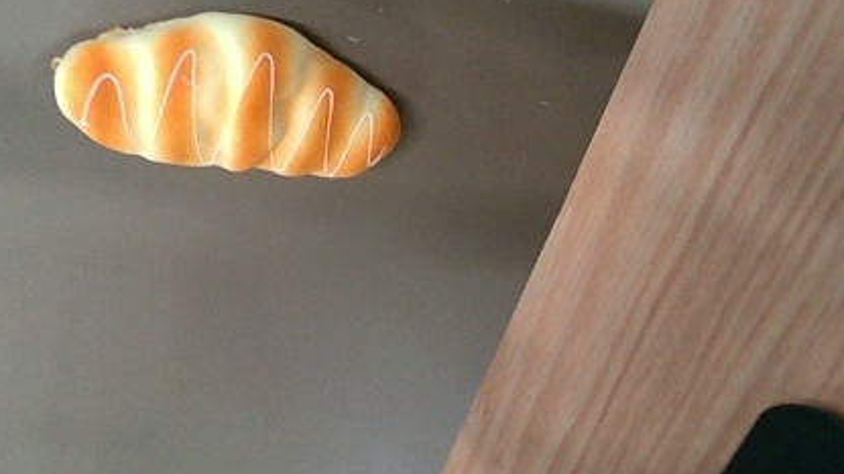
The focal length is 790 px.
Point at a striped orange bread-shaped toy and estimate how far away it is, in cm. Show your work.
Position in the image: (230, 92)
Edges: (54, 74), (398, 109)
Size in pixels = √((398 - 54)² + (109 - 74)²) = 346 px
Actual size ≈ 13.4 cm
Depth = focal length · actual size / size in pixels = 790 · 13.4 / 346 = 30.6 cm
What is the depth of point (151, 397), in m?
0.40
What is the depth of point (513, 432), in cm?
19.6
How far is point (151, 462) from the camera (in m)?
0.42
